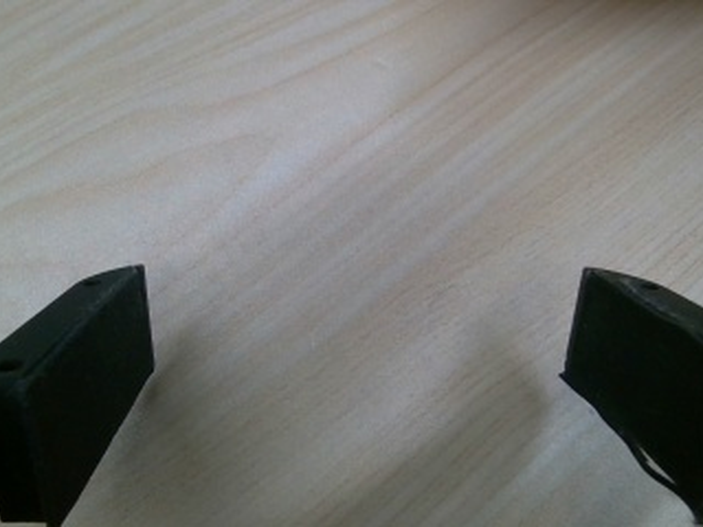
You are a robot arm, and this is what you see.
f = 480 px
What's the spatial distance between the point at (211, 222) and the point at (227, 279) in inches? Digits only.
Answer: 0.6
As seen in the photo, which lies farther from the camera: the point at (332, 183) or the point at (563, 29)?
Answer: point at (563, 29)
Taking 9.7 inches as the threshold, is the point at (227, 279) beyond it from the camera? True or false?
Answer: False.
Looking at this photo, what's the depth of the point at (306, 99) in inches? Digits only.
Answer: 5.2
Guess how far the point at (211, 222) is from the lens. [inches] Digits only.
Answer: 4.6
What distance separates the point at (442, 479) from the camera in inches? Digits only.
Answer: 4.0
